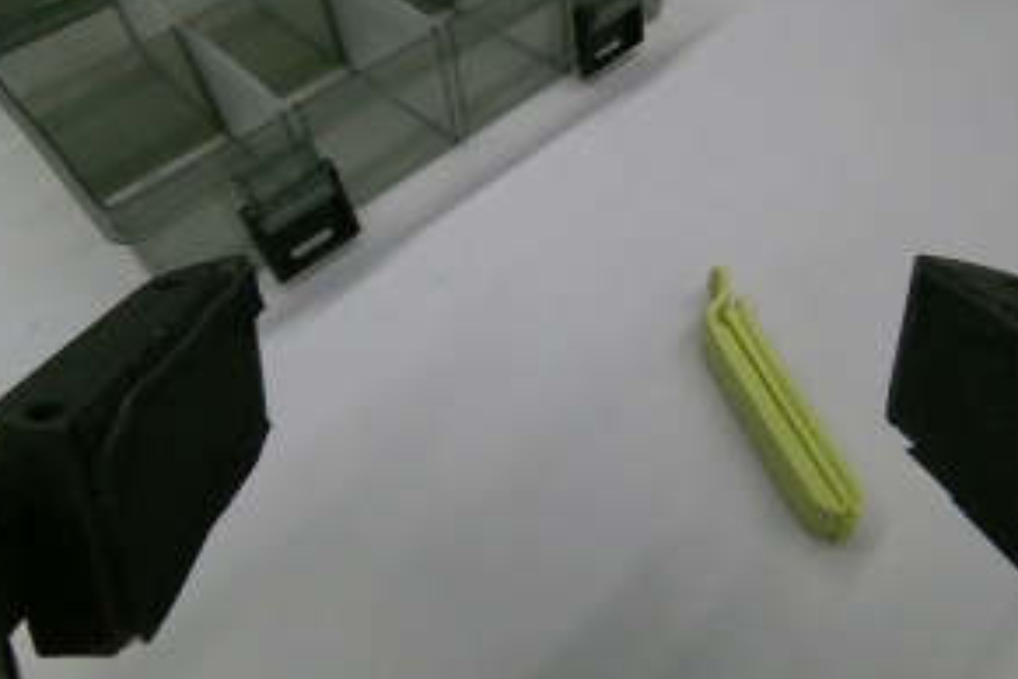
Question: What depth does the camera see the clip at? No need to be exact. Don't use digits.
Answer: Sixteen centimetres

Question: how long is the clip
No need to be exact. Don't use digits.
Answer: Six centimetres

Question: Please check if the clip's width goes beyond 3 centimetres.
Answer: No

